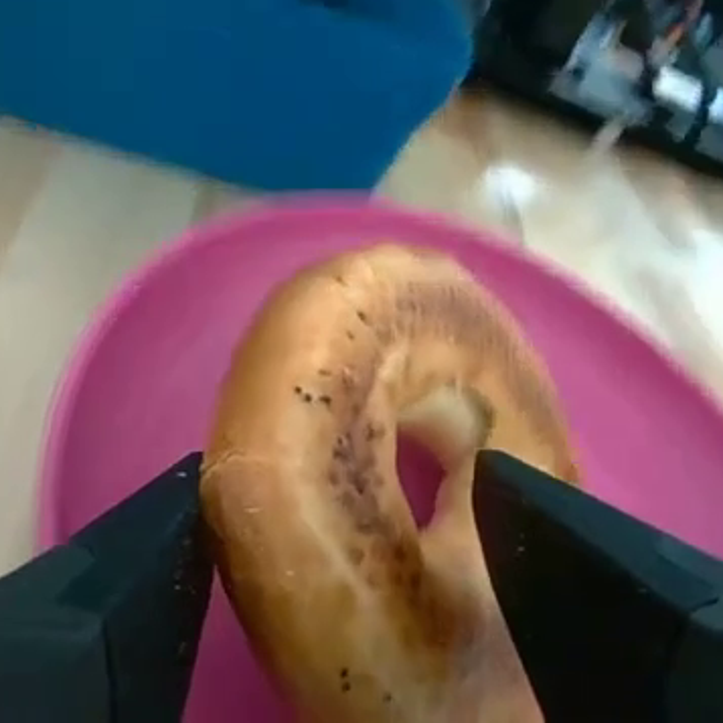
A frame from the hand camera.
> Estimate the distance between the fingertips and the seeded bagel at (x=355, y=460). Answer in millimetres. Leave out the unit.
14
